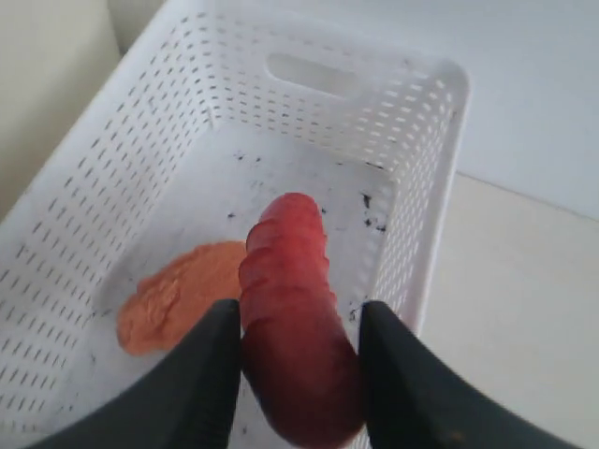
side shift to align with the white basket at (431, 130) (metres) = 0.064 right
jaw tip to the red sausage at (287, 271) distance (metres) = 0.018
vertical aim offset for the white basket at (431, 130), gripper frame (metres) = 0.030 up
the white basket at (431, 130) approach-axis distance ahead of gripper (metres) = 0.119
